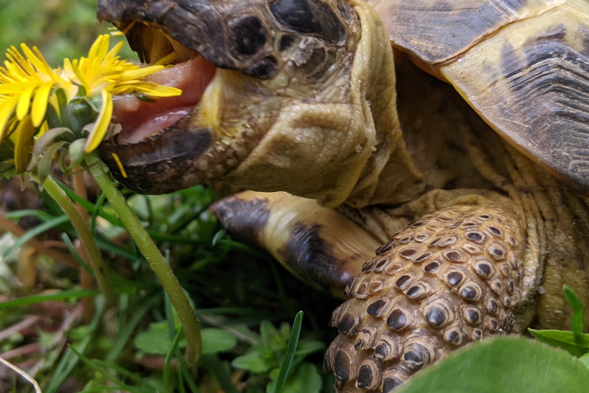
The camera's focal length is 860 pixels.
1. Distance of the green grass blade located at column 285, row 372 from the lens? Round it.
The distance between the camera and the green grass blade located at column 285, row 372 comes out to 11 cm.
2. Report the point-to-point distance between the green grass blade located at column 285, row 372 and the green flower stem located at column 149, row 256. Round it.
The green grass blade located at column 285, row 372 and the green flower stem located at column 149, row 256 are 2 cm apart.
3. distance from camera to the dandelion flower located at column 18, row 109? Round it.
From where the picture was taken, the dandelion flower located at column 18, row 109 is about 9 cm away.
